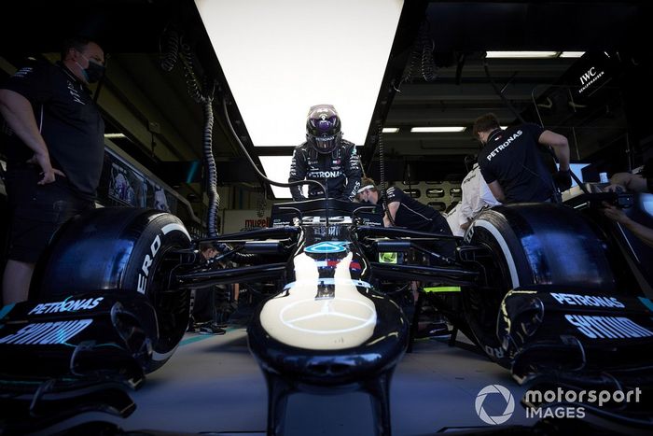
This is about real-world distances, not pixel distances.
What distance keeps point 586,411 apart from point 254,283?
6.45ft

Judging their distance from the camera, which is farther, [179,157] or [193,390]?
[179,157]

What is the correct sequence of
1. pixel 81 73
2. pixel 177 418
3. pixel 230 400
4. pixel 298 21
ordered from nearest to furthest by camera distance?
pixel 177 418 → pixel 230 400 → pixel 81 73 → pixel 298 21

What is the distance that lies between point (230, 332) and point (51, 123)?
2.37 m

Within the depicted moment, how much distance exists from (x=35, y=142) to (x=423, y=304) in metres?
3.43

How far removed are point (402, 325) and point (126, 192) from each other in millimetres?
4396

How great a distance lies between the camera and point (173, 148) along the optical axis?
938cm

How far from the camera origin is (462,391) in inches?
49.8

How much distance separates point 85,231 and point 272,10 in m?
1.81

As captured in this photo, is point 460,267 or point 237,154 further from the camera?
point 237,154

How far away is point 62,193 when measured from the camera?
1738mm

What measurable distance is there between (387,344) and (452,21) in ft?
9.19

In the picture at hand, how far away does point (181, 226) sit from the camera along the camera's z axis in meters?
1.62

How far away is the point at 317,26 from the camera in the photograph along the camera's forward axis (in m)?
2.57

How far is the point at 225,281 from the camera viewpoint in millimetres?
1513

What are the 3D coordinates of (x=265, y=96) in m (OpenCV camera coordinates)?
(-0.54, -1.08, 3.40)

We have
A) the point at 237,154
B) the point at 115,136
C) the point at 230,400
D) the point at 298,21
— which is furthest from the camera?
the point at 237,154

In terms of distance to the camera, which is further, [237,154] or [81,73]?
[237,154]

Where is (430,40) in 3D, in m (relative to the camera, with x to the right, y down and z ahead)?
(0.71, -1.21, 2.62)

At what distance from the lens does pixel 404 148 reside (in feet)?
33.1

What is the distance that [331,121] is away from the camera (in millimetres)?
2674

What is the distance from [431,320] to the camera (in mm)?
3451

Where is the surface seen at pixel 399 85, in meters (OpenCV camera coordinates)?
(0.56, -1.02, 2.95)
